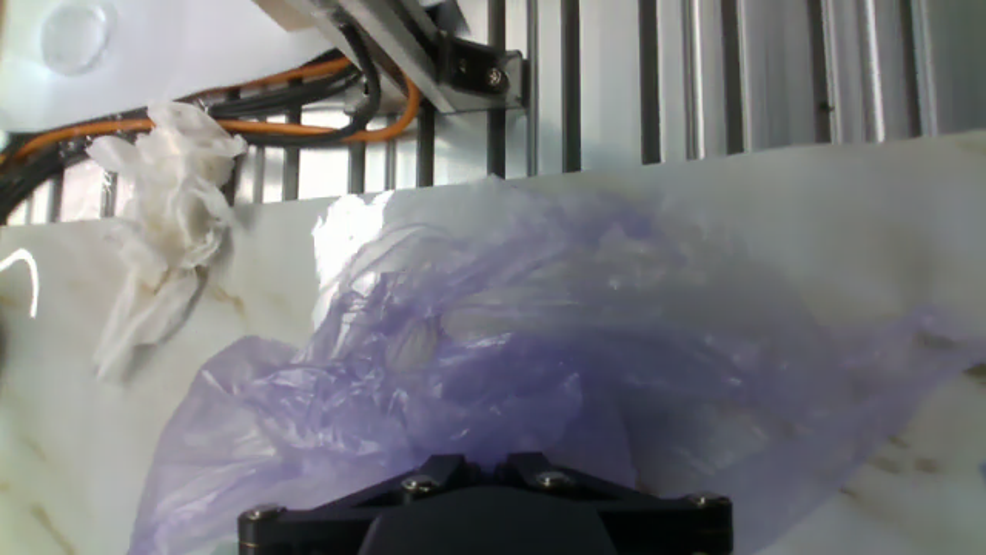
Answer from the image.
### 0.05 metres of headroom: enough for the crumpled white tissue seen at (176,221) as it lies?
Yes

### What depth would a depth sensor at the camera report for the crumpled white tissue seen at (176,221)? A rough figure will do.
0.38 metres.

